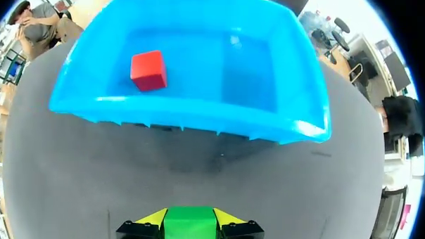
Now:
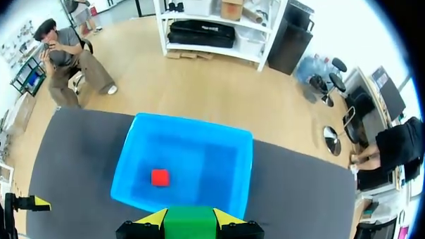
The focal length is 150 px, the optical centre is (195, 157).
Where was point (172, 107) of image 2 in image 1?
hidden
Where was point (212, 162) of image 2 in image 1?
[237, 52]
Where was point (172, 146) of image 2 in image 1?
[169, 35]
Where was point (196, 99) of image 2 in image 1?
hidden
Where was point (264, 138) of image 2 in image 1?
hidden
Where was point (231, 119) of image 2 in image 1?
hidden
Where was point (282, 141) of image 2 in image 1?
hidden
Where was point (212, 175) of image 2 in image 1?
[241, 68]
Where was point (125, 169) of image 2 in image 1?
[85, 62]
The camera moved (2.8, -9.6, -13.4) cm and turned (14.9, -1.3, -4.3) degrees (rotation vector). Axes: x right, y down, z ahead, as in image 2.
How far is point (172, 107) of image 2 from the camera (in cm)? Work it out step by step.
Match in image 1: hidden, so can't triangulate
Depth by eye ≈ 120.7 cm
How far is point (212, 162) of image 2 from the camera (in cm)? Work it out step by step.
Match in image 1: (237, 52)
Lens distortion: too large to triangulate
Depth by eye ≈ 30.9 cm
